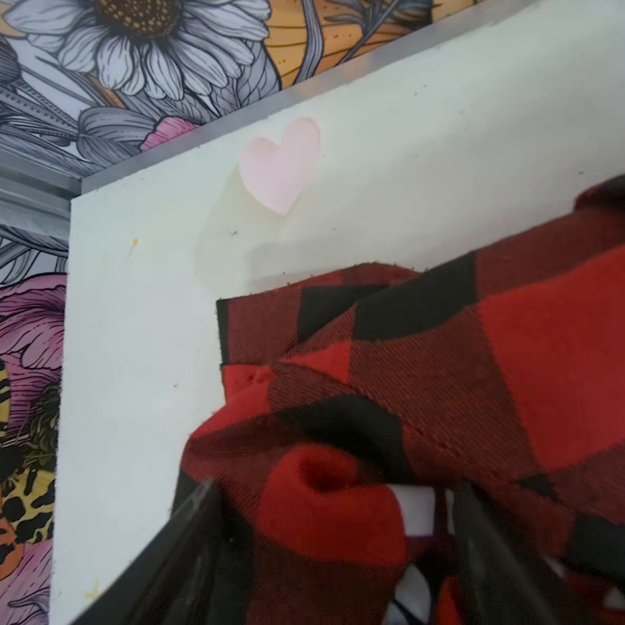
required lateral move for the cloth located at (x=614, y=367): right
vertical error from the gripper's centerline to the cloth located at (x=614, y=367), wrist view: up 46 mm
